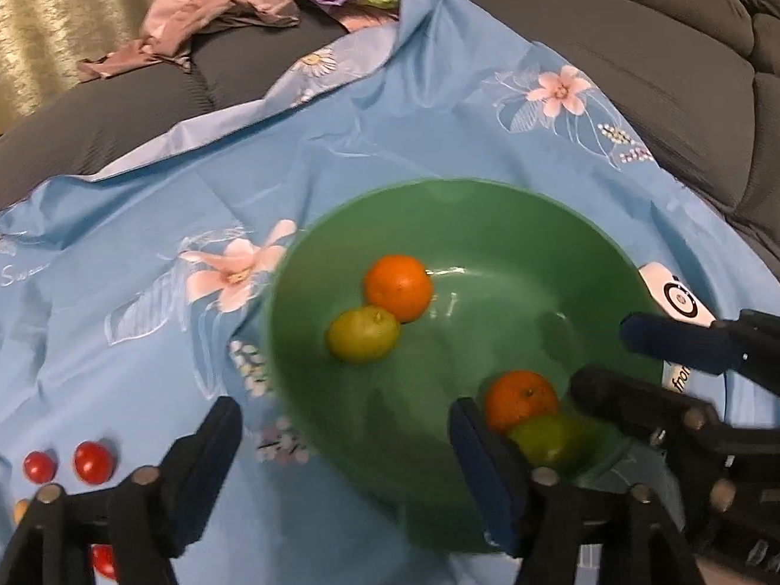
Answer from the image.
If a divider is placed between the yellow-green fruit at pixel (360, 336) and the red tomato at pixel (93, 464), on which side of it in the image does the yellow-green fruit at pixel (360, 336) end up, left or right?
right
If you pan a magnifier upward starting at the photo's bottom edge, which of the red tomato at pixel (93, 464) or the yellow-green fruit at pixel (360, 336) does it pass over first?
the red tomato
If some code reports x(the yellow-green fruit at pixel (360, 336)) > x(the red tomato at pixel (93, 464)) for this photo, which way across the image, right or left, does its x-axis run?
right
